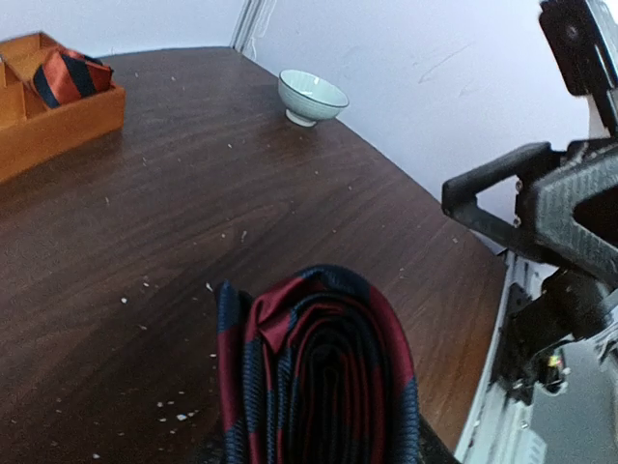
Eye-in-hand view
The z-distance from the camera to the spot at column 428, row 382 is 0.265 m.
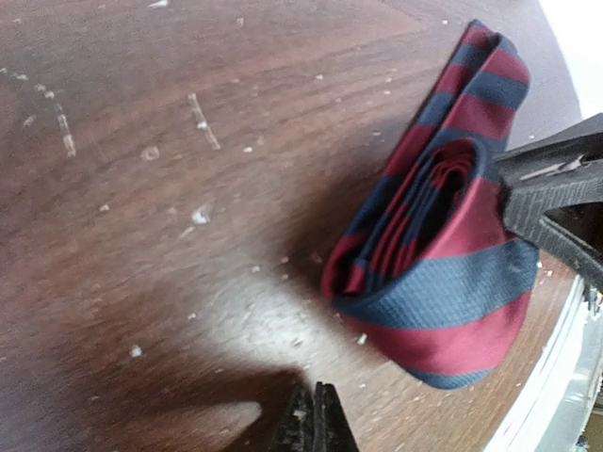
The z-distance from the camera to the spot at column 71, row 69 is 0.061 m.
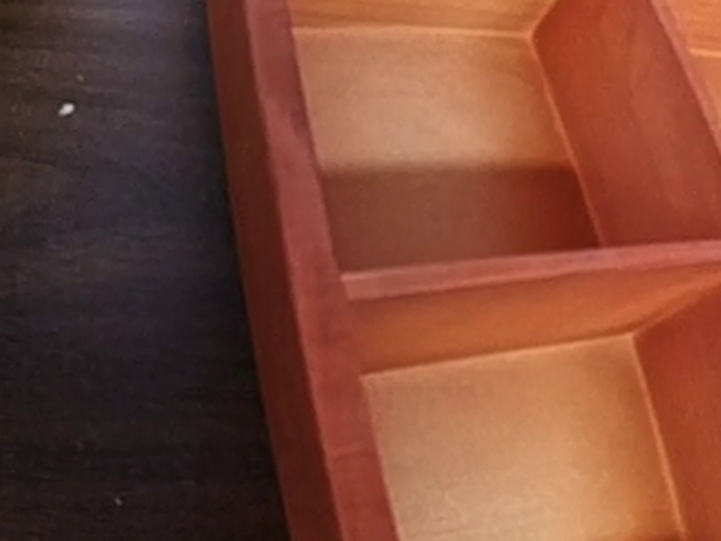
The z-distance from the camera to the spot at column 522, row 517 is 0.140 m.
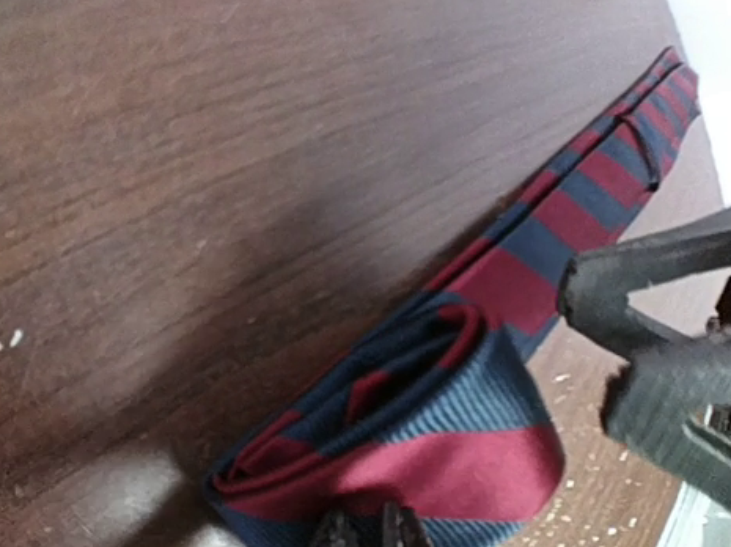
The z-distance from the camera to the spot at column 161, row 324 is 0.100 m.
